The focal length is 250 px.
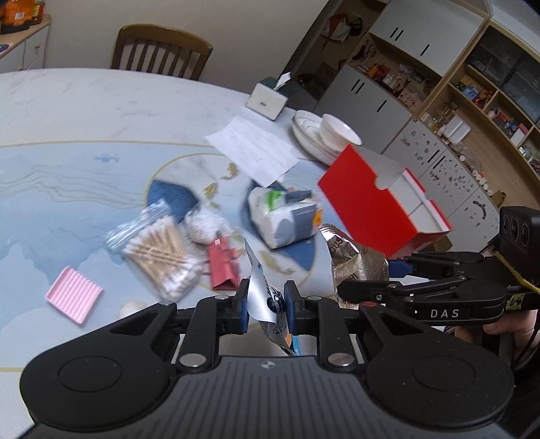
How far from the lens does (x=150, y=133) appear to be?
355 mm

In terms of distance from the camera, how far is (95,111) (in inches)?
12.69

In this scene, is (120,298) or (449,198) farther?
(449,198)

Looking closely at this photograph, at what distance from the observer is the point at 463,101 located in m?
1.508

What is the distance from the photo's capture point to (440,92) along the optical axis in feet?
5.111

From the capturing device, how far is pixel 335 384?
50 millimetres

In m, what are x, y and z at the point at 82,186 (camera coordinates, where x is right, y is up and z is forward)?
(-0.219, 0.046, 0.239)

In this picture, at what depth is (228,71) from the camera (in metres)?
1.173

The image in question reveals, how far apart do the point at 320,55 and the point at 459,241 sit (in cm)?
253.3

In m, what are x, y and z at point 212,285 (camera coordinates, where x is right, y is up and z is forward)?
(-0.057, -0.062, 0.250)

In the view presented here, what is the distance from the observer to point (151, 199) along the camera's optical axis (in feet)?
0.925

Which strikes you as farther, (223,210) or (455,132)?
(455,132)

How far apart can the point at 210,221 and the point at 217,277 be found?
0.202 ft

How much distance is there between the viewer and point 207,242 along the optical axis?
26.4cm

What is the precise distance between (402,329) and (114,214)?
0.278 metres

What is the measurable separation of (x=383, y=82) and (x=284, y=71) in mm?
1344

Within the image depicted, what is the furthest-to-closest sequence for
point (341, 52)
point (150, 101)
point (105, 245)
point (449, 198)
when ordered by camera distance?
point (341, 52)
point (449, 198)
point (150, 101)
point (105, 245)

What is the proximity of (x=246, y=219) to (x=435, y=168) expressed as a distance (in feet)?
6.468

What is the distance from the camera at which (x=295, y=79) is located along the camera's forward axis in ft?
9.341

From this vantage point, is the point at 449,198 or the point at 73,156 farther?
the point at 449,198

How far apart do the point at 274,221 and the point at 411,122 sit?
2.120 meters

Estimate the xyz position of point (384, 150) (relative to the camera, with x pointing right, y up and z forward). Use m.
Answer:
(1.051, 0.670, 2.035)

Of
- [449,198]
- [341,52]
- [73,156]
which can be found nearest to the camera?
[73,156]
